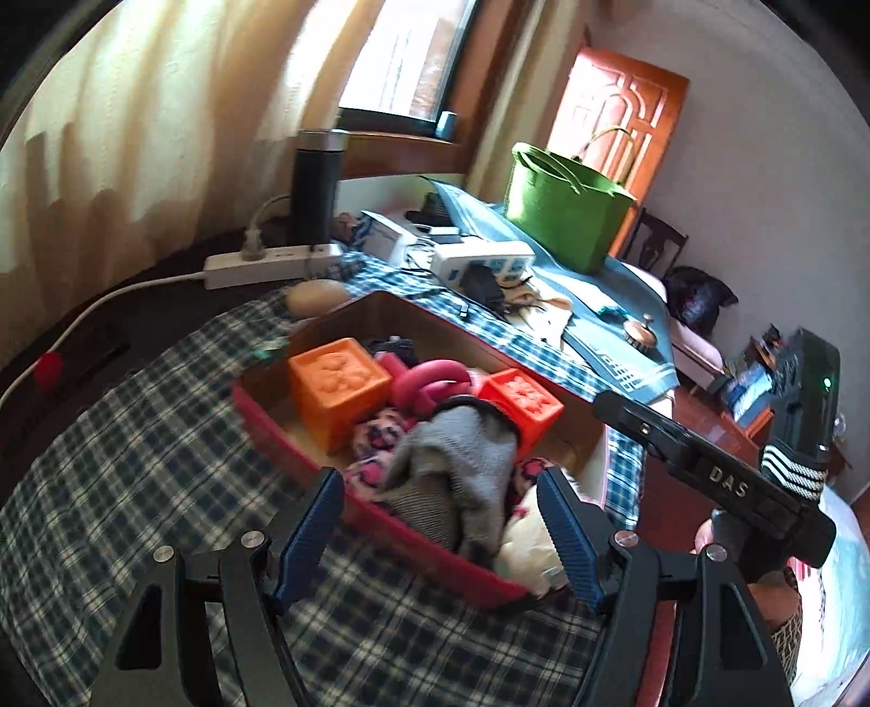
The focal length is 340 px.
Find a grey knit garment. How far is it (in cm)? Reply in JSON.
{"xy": [448, 475], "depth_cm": 16.0}
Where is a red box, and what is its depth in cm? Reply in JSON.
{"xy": [575, 440], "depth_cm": 28.9}
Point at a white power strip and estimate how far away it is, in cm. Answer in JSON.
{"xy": [294, 261], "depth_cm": 37.3}
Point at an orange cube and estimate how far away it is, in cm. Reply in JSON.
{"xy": [340, 386], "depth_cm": 21.6}
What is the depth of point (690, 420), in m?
1.739
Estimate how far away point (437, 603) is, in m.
0.177
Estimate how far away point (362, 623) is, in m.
0.158
